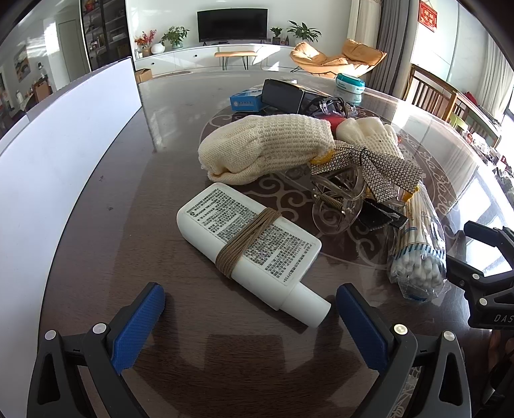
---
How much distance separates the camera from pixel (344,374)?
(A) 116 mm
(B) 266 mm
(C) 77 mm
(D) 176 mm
(C) 77 mm
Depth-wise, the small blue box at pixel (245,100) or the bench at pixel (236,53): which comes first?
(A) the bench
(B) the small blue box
(B) the small blue box
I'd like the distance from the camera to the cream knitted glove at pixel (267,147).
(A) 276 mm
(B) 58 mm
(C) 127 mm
(C) 127 mm
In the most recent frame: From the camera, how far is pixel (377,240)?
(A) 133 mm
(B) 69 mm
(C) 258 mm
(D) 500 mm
(A) 133 mm
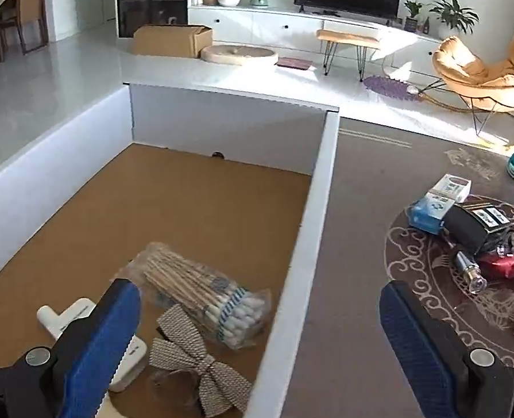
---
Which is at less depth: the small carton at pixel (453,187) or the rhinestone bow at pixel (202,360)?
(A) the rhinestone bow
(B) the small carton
(A) the rhinestone bow
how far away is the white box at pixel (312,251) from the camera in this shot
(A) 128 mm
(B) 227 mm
(B) 227 mm
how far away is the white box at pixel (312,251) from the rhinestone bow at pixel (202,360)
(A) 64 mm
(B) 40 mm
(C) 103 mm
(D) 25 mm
(C) 103 mm
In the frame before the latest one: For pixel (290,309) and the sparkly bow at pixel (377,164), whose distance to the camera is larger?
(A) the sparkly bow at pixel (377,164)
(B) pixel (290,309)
(A) the sparkly bow at pixel (377,164)
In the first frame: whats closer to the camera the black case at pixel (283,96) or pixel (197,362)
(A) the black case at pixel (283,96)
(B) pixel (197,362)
(B) pixel (197,362)
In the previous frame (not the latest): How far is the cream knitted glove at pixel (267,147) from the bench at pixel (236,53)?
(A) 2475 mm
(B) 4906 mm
(A) 2475 mm
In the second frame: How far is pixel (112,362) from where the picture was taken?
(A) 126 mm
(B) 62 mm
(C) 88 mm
(C) 88 mm
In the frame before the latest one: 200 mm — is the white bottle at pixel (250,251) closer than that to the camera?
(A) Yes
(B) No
(A) Yes
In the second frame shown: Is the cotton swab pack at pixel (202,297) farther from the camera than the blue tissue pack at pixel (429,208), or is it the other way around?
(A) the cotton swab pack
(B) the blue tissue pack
(B) the blue tissue pack
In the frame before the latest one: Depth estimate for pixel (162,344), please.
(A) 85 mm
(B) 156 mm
(A) 85 mm
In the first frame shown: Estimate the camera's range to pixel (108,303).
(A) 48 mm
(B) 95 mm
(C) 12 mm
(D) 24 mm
(B) 95 mm
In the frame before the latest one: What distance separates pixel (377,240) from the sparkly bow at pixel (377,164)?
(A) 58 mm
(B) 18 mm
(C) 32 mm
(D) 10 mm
(A) 58 mm
